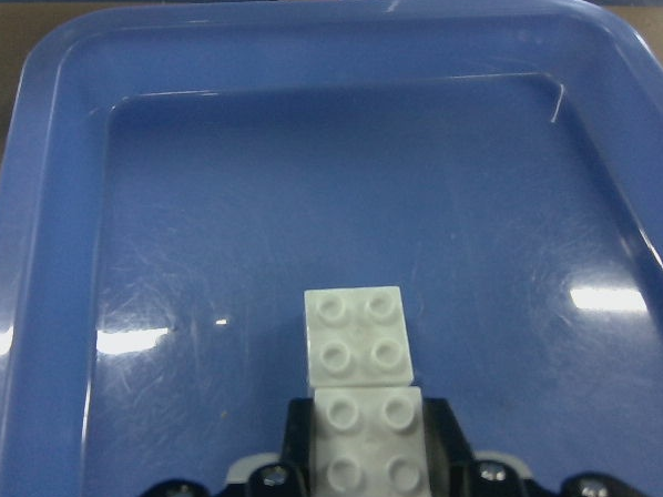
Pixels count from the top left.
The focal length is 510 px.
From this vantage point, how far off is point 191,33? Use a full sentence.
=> The z-distance from the camera to point 191,33 is 21.7 cm.
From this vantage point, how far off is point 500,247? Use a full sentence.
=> The z-distance from the camera to point 500,247 is 20.4 cm.
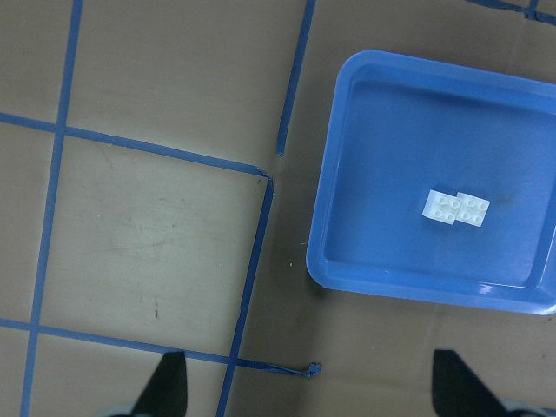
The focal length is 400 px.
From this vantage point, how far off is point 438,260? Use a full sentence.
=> The z-distance from the camera to point 438,260 is 49.8 cm.
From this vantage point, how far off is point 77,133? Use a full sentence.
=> The z-distance from the camera to point 77,133 is 44.5 cm.
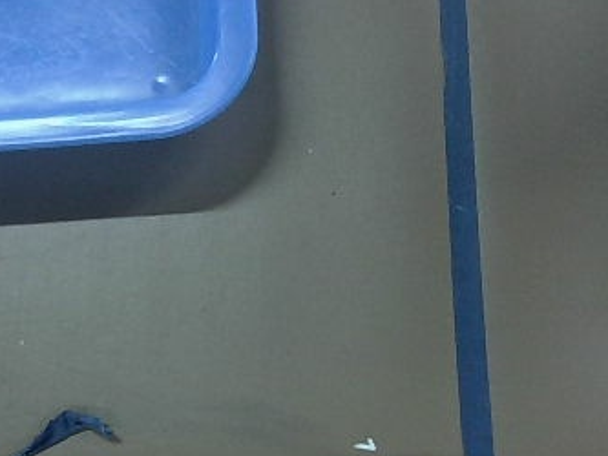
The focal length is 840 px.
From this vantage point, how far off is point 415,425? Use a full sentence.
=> The z-distance from the camera to point 415,425 is 27.9 cm.
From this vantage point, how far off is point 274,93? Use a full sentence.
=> The z-distance from the camera to point 274,93 is 32.3 cm.
